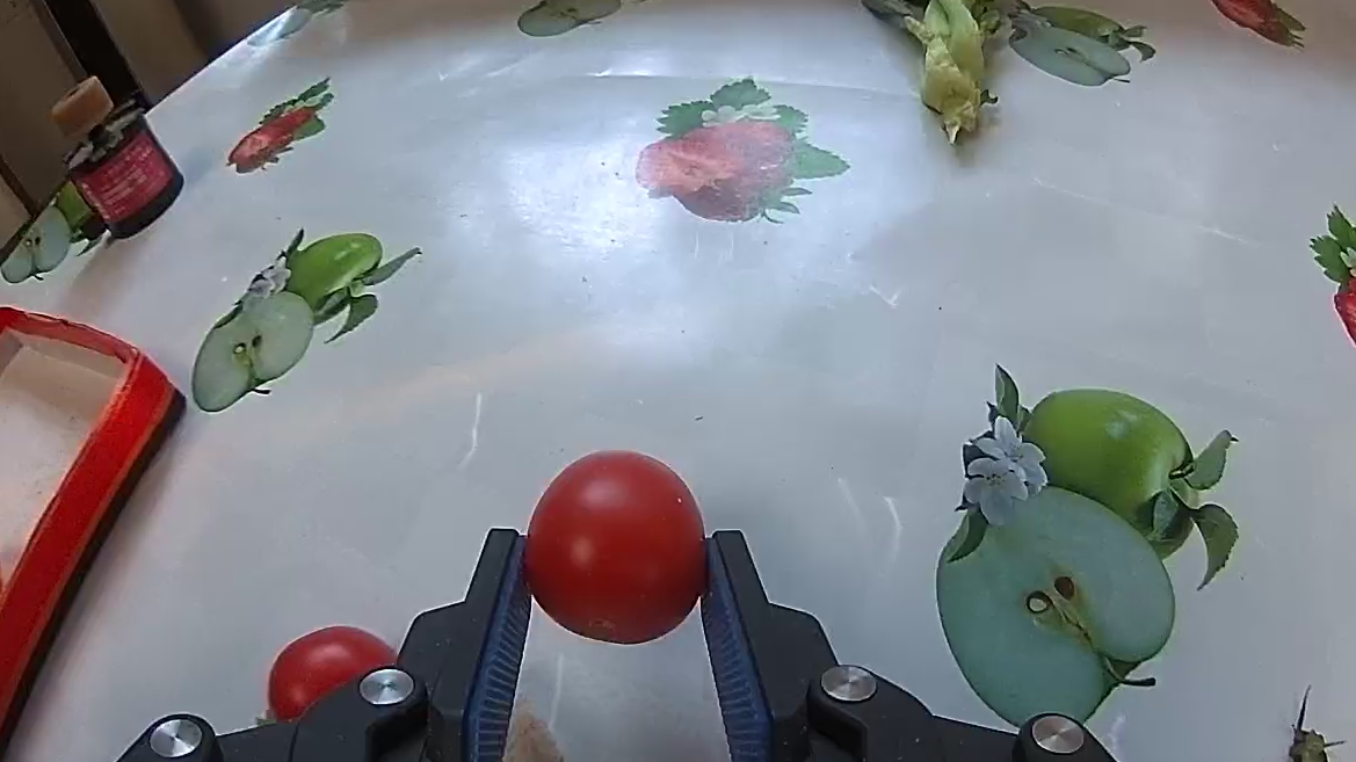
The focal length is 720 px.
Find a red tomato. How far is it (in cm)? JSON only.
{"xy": [614, 534], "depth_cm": 10.9}
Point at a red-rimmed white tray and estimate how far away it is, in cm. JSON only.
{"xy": [41, 425], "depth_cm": 24.8}
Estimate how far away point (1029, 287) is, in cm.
18.3
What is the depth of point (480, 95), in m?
0.324
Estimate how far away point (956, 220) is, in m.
0.205
